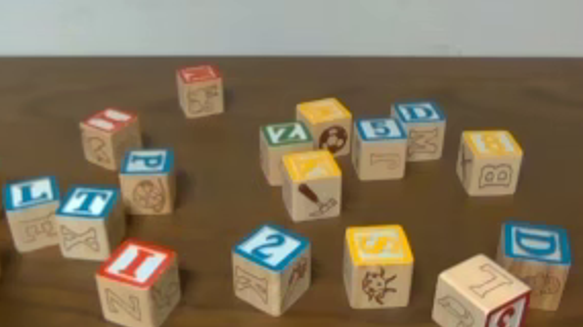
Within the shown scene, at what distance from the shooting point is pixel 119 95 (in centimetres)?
54.3

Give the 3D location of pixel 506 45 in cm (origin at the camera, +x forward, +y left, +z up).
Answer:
(60.5, -19.0, 10.5)

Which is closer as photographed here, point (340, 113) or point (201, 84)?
point (340, 113)

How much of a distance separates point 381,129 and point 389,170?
1.07 inches

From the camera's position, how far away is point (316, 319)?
1.066ft

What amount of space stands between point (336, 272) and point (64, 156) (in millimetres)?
222

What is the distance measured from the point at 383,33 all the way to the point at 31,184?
35.0 centimetres

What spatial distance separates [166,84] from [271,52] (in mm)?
109

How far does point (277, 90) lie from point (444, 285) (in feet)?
0.897

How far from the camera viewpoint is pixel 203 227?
0.389 m

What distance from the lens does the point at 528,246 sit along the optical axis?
327mm

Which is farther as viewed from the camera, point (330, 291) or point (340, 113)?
point (340, 113)

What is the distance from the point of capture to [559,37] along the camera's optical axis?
602mm

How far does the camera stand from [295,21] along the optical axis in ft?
1.959

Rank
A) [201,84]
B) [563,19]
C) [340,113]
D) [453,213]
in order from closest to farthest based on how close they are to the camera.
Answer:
[453,213] < [340,113] < [201,84] < [563,19]

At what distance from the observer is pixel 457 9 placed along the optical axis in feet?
1.934

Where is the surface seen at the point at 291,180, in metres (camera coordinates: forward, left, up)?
(0.384, 0.001, -0.010)

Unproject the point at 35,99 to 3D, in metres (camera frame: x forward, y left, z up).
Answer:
(0.538, 0.213, 0.054)

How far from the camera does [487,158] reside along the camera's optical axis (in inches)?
15.97

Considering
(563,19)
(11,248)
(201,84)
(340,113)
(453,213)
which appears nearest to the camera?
(11,248)

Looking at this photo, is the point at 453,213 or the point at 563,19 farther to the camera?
the point at 563,19

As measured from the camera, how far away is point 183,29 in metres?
0.603

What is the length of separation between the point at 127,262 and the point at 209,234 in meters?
0.076
